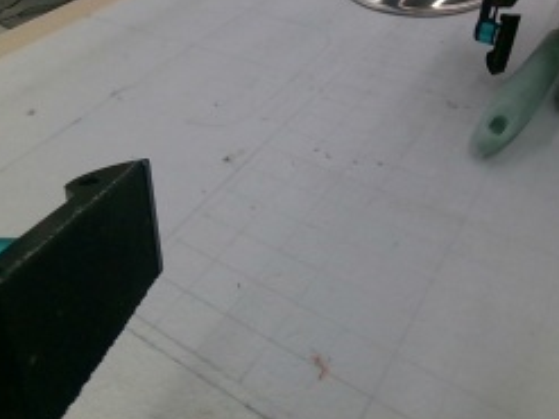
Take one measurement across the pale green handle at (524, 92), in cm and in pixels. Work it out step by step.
Physical size ≈ 2.3 cm
Edges: (508, 81), (540, 103)
Apparent size = √((540 − 508)² + (103 − 81)²) = 39 px
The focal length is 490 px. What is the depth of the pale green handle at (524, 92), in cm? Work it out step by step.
Distance from the camera = focal length × physical size / apparent size = 490 × 2.3 / 39 = 28.9 cm
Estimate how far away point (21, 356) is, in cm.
5.7
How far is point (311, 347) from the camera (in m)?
0.201
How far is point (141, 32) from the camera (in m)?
0.416
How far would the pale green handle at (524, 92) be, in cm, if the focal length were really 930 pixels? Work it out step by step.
Distance from the camera = focal length × physical size / apparent size = 930 × 2.3 / 39 = 54.8 cm
